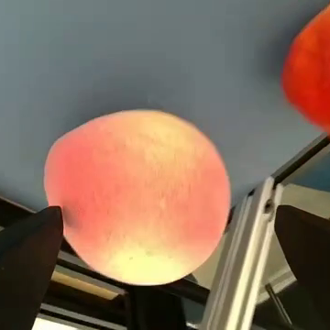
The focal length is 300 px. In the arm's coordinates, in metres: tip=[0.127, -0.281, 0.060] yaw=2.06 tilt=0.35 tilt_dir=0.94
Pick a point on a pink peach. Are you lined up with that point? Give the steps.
Pink peach: pixel (136, 196)
Spot straight below the gripper: (166, 219)
Offset right in the image: about -0.011 m
Offset up in the image: about 0.009 m
Image right, in the arm's axes = (cos(yaw), sin(yaw)) = (cos(2.06), sin(2.06)) = (-0.470, 0.883)
Image up, in the arm's axes = (-sin(yaw), cos(yaw)) = (-0.883, -0.470)
Move = offset right * image right + offset up * image up = -0.011 * (-0.470, 0.883) + 0.009 * (-0.883, -0.470) = (-0.003, -0.014) m
Goal = tip + move = (0.127, -0.281) + (-0.003, -0.014) = (0.124, -0.295) m
Distance to move = sqrt((-0.003)^2 + (-0.014)^2) = 0.014 m
Lined up (within 0.02 m)? 0.014 < 0.02, so yes
